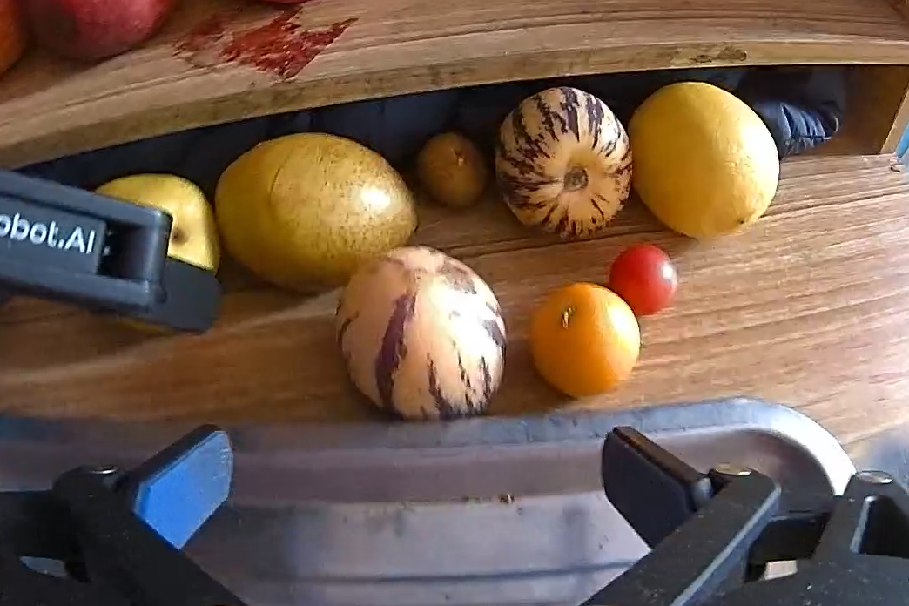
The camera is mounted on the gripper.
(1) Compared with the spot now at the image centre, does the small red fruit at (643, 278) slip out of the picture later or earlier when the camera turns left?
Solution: earlier
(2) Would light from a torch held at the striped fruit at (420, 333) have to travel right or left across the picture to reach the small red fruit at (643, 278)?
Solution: right
